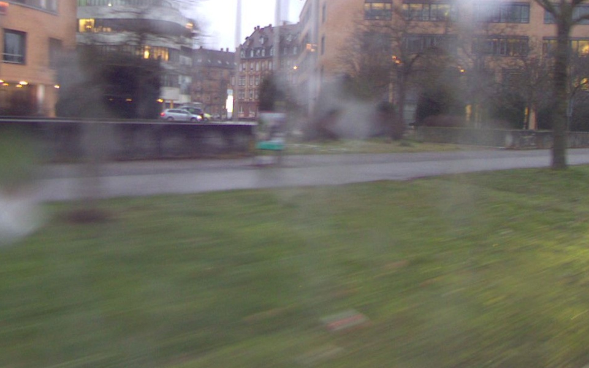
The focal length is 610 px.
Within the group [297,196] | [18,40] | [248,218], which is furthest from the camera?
[18,40]

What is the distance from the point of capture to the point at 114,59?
21793mm

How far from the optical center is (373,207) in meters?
8.89

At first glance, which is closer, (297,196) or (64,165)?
(297,196)

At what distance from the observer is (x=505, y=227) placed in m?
8.14

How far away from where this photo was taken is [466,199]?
413 inches

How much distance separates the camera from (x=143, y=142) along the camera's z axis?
46.1 ft

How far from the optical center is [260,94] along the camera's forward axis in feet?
88.6

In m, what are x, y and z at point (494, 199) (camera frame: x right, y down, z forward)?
(3.25, 0.23, 10.76)

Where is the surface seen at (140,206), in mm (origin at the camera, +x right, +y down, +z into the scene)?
(-1879, 272, 7285)

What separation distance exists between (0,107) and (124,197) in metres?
12.7

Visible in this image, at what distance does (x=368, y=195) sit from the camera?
9872 millimetres

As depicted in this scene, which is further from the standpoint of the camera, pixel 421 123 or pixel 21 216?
pixel 421 123

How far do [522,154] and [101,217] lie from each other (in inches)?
822

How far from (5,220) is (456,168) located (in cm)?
1224

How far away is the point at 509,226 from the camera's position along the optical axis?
834cm

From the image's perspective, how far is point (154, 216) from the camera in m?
6.78

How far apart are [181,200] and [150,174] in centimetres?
332

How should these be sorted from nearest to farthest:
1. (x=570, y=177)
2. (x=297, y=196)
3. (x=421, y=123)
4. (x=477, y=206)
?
(x=297, y=196) < (x=477, y=206) < (x=570, y=177) < (x=421, y=123)

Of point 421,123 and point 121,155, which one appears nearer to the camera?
point 121,155

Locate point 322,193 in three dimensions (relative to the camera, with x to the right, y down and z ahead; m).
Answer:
(0.40, 0.13, 9.62)

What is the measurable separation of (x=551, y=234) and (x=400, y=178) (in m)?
4.71

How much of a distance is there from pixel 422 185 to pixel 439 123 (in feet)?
81.4
